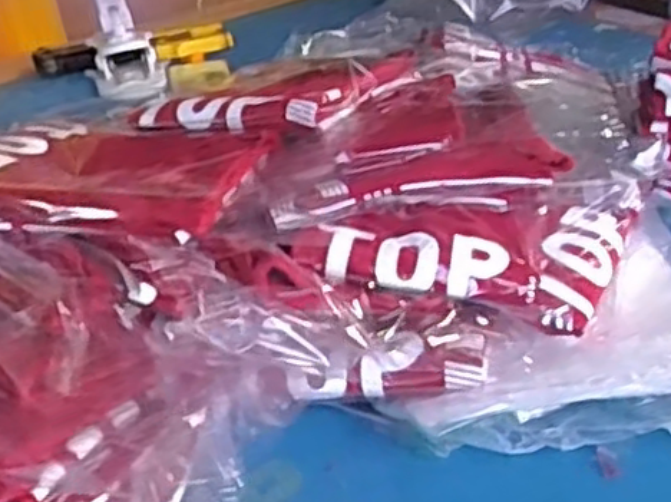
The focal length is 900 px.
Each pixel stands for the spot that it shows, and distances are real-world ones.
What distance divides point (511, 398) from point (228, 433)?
0.19m

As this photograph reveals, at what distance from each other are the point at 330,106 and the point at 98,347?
0.988ft

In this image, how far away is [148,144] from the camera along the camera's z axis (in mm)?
759

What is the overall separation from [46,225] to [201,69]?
60.1 centimetres

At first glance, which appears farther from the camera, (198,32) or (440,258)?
(198,32)

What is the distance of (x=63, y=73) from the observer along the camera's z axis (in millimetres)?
1278

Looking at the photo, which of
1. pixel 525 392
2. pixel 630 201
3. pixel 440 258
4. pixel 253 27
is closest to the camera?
pixel 525 392

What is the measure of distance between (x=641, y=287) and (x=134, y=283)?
0.39 metres

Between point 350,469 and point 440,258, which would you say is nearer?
point 350,469

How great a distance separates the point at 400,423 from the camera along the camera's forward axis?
0.62 m

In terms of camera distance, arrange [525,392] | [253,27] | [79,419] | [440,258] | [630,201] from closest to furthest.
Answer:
[79,419]
[525,392]
[440,258]
[630,201]
[253,27]

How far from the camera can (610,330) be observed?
2.174 ft

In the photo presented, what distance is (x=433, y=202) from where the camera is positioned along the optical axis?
0.72 m

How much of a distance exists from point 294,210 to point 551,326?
21.8 centimetres

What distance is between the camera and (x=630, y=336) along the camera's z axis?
2.138 ft

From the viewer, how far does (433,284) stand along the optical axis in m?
0.66

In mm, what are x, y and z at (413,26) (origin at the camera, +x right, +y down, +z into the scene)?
(106, -296, 1203)

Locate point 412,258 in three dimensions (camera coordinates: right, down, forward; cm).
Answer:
(5.8, 0.6, 67.4)

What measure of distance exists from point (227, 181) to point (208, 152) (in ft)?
0.13

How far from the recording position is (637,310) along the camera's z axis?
2.245 ft

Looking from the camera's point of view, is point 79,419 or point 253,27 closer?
point 79,419

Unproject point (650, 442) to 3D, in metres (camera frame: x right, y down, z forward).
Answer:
(0.208, 0.127, 0.569)

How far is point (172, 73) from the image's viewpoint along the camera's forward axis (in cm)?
123.2
